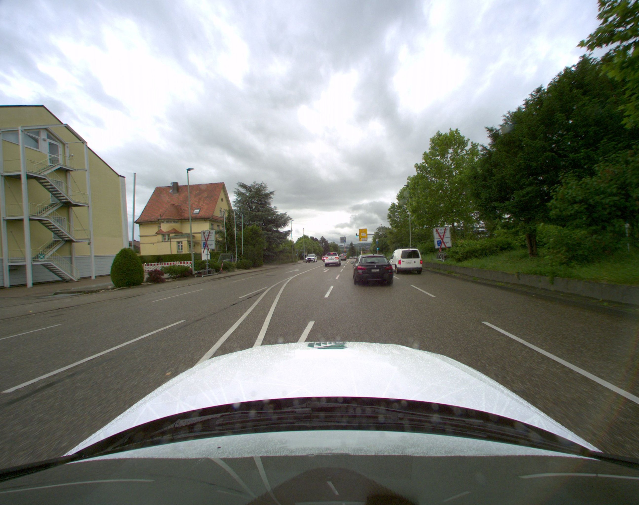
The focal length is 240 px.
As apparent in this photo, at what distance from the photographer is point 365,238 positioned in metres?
58.9

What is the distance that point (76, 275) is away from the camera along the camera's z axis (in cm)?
2200

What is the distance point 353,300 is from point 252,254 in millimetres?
25822

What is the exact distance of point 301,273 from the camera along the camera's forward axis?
1867 cm

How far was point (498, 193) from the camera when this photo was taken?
11.0m

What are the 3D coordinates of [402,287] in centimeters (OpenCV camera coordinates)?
(342, 154, 1040)

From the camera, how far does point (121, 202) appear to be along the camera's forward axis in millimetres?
26802

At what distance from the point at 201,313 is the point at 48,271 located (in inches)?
937

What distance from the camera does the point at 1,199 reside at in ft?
56.9

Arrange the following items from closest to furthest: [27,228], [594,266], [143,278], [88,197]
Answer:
[594,266] < [143,278] < [27,228] < [88,197]

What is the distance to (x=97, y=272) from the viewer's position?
78.6 ft

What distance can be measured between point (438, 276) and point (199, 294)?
13.1m

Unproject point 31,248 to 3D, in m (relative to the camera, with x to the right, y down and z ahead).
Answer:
(-21.23, -0.21, 17.36)

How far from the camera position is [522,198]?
9.50 m

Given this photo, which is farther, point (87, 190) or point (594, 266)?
point (87, 190)

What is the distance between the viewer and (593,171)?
7.01 meters

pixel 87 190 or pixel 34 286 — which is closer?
pixel 34 286

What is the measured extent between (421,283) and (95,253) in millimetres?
30112

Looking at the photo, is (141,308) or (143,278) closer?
(141,308)

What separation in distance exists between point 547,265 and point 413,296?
4632 mm

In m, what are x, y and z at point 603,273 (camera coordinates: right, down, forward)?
(7.53, 0.59, 6.43)

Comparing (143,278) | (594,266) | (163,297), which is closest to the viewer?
(594,266)

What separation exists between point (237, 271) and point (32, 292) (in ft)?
45.9
